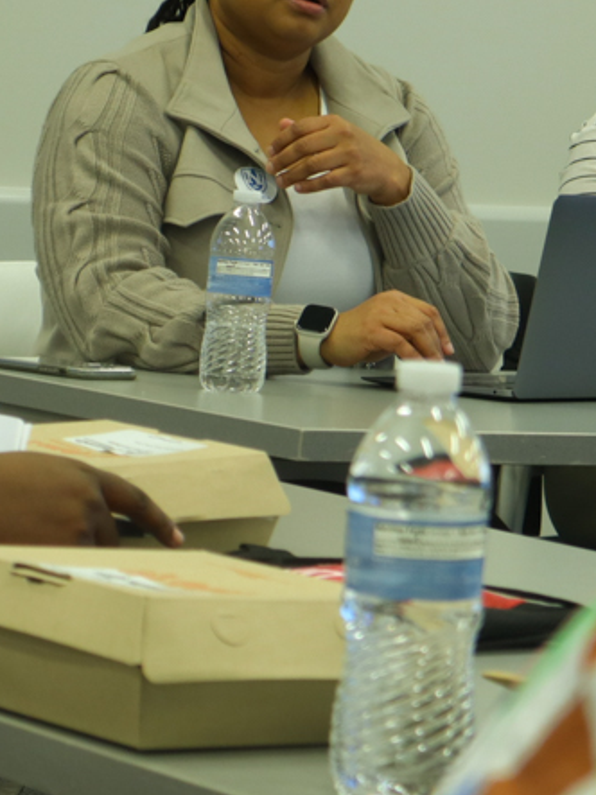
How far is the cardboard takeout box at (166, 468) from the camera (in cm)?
485.7
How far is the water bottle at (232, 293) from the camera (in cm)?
551.6
